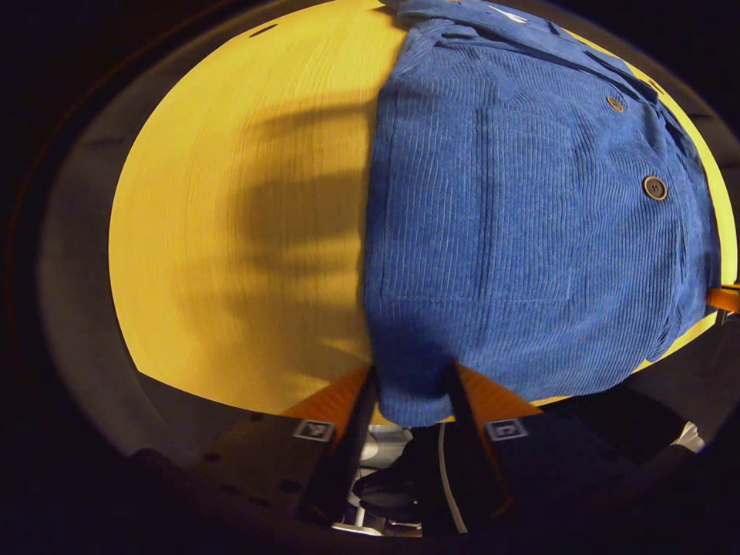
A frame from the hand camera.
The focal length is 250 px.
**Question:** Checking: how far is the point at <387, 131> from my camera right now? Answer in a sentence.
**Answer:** The depth at the point at <387, 131> is 10.8 centimeters.

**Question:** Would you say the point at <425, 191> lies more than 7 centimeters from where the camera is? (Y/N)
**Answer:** Y.

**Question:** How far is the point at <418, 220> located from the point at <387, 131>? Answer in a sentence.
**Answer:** The point at <387, 131> lies at a distance from the point at <418, 220> of about 5.8 centimeters.

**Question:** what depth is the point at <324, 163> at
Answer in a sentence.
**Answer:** The z-distance from the camera to the point at <324, 163> is 11.8 centimeters.

